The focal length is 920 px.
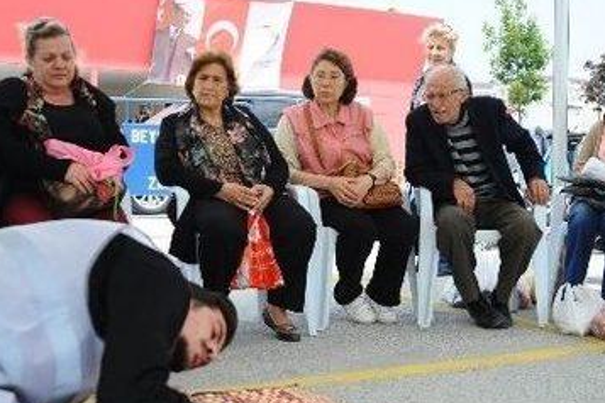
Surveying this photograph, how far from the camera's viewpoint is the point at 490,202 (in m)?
4.77

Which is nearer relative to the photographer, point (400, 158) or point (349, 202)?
point (349, 202)

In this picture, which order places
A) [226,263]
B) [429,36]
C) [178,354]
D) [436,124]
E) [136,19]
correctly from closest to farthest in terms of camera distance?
[178,354]
[226,263]
[436,124]
[429,36]
[136,19]

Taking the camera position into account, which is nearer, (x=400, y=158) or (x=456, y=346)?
(x=456, y=346)

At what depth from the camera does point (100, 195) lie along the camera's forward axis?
390 centimetres

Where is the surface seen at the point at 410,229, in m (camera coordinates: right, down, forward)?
(0.55, 0.14, 4.63)

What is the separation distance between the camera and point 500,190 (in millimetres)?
4752

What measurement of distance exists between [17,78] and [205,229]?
103 cm

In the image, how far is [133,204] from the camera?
444 inches

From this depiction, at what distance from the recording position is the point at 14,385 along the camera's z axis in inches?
69.3

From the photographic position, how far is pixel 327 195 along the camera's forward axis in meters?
4.63

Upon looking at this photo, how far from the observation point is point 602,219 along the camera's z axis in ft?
15.2

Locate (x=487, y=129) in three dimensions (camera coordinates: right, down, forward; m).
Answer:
(0.96, -0.37, 4.78)

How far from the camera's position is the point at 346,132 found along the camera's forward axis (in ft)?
15.6

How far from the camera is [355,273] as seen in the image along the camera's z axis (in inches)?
184

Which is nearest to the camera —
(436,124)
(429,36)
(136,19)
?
(436,124)

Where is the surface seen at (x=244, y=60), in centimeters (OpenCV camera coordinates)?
(-114, -279, 1834)

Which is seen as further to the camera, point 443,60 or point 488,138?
point 443,60

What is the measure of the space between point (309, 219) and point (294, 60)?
14.9 m

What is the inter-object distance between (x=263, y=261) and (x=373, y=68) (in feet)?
51.3

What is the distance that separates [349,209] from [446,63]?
1.20 m

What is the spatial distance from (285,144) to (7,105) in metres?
1.42

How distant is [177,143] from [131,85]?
50.4 feet
